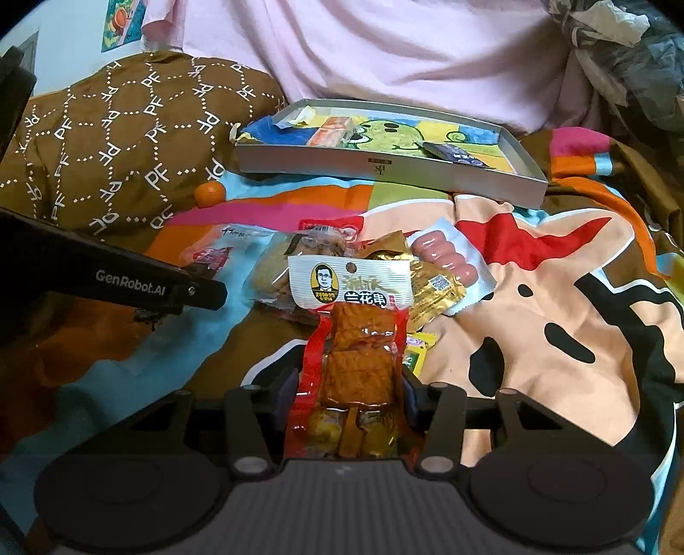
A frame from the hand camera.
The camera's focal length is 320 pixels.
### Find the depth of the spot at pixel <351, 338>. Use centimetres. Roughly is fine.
It's about 15 centimetres away.

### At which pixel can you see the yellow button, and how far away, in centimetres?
I don't see a yellow button.

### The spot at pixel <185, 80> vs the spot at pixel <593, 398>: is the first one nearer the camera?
no

